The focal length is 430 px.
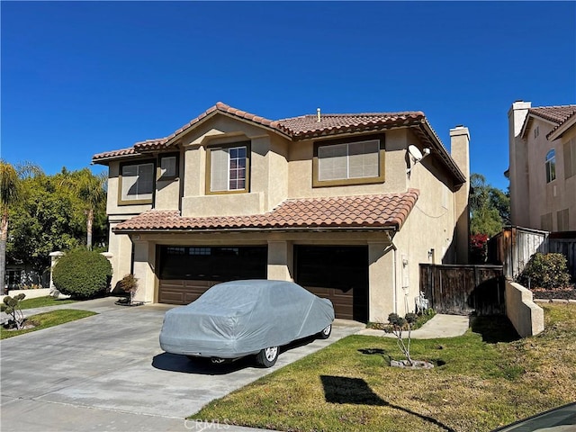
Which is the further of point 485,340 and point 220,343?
point 485,340

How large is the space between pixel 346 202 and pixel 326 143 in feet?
7.45

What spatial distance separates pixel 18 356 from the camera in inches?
379

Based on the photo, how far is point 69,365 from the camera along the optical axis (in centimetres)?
866

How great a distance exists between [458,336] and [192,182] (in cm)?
986

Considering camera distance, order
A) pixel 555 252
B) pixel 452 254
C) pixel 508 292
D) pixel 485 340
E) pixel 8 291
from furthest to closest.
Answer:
pixel 8 291 → pixel 452 254 → pixel 555 252 → pixel 508 292 → pixel 485 340

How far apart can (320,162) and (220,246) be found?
177 inches

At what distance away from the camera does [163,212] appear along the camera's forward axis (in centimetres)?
1652

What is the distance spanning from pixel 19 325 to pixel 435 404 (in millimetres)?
12184

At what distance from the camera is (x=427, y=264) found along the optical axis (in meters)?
14.6

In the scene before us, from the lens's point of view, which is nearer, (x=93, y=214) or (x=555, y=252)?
(x=555, y=252)

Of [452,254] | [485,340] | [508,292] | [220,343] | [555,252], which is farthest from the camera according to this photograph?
[452,254]

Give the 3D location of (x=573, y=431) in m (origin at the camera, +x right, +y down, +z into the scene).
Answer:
(1.53, 1.15, 2.31)

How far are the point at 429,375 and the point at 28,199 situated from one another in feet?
98.4

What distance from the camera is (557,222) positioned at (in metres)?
18.9

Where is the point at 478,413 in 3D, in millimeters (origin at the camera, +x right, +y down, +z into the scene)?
(2353, 2442, 5359)

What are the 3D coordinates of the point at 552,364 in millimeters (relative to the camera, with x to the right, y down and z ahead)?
(4162, 2347, 6832)

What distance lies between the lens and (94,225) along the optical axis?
32094 mm

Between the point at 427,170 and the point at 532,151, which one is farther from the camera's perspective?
the point at 532,151

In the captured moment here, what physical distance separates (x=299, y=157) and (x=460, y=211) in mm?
12563

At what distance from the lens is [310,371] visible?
24.5 feet

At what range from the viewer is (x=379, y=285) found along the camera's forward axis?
39.6 ft

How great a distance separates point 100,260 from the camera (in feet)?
58.1
